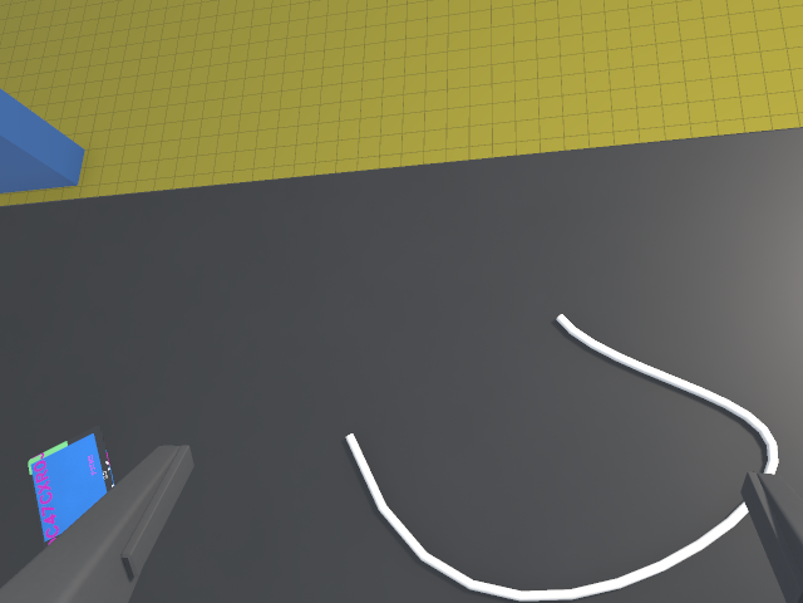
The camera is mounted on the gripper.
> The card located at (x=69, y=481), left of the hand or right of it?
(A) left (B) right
(A) left
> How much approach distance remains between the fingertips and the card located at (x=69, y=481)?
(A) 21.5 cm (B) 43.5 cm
(A) 21.5 cm
